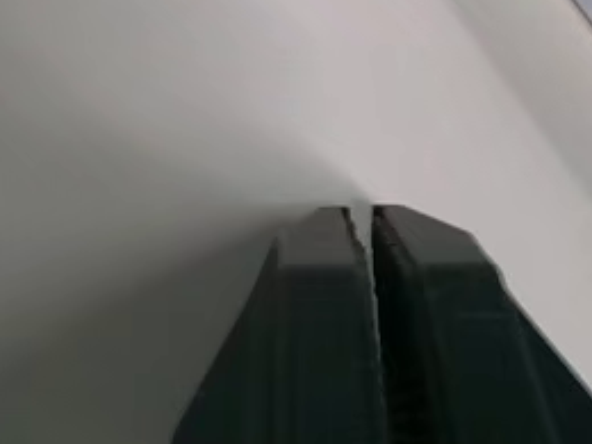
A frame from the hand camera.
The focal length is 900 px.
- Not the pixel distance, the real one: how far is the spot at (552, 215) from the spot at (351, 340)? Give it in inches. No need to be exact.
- Roughly 2 inches in a straight line.
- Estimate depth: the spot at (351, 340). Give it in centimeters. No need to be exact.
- It's about 7 centimeters away.
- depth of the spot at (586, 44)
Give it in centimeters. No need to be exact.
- 12 centimeters or so.
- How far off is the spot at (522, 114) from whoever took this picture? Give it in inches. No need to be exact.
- Around 4 inches.
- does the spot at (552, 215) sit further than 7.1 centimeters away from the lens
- Yes.
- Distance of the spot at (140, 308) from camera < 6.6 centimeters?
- No.
